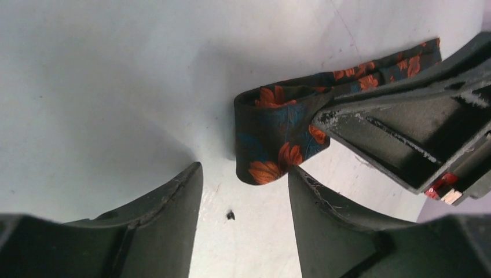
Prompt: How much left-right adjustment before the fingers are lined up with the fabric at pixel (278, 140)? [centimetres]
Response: 2.0 cm right.

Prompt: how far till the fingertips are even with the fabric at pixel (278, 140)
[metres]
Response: 0.008 m.

